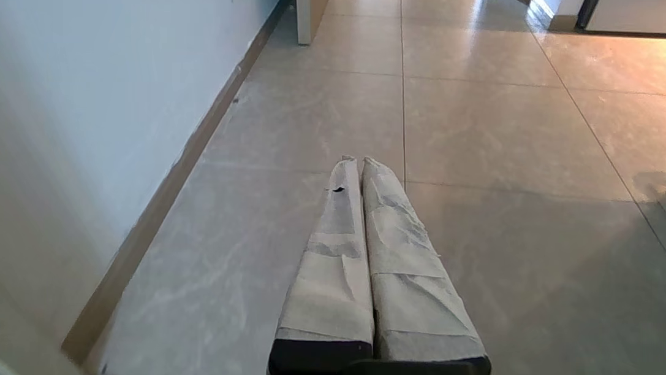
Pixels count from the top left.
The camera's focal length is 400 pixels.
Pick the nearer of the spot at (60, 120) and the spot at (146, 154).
The spot at (60, 120)
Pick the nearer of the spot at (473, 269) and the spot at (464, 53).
The spot at (473, 269)
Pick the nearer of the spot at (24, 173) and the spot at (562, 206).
The spot at (24, 173)
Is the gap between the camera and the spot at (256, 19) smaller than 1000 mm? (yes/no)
No
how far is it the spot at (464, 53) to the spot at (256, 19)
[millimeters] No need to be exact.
900 mm
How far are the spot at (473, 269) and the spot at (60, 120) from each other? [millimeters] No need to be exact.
860 mm
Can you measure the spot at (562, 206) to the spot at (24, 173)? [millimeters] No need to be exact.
1170 mm
